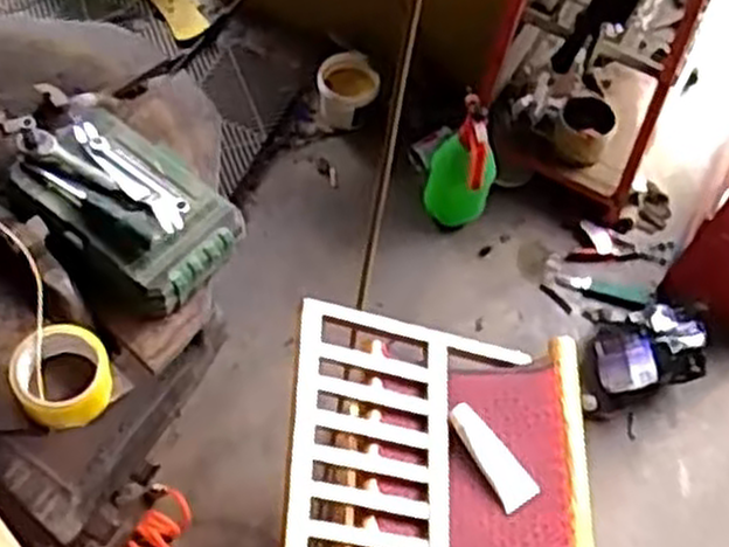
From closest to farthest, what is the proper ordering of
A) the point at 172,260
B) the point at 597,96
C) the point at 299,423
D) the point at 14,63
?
1. the point at 172,260
2. the point at 14,63
3. the point at 299,423
4. the point at 597,96

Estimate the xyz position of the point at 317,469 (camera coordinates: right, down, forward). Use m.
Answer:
(-0.060, 0.246, 1.182)

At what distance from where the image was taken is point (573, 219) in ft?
5.985

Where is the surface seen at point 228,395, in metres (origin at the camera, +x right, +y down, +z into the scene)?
(-0.233, 0.209, 1.599)

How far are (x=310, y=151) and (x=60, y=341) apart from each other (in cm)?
101.8

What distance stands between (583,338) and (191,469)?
73.6cm

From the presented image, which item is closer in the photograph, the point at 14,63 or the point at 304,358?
the point at 14,63

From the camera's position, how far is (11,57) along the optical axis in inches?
41.91

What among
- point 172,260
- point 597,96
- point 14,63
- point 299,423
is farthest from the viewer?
point 597,96

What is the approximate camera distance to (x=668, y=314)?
1599mm

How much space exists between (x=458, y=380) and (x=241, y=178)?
675mm

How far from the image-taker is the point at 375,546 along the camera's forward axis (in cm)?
116.5

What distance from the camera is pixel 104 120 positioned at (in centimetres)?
99.3

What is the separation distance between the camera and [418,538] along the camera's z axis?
3.885ft

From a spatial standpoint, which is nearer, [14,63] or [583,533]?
[14,63]

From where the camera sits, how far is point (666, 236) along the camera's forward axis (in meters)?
1.848

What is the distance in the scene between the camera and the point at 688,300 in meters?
1.643

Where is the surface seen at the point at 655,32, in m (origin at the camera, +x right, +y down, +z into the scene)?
(0.491, -0.407, 1.611)

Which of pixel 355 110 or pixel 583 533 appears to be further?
pixel 355 110

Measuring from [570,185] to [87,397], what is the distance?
47.17 inches

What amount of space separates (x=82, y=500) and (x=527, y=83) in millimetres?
1132

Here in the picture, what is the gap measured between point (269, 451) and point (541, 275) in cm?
62.1

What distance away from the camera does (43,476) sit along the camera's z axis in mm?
1129
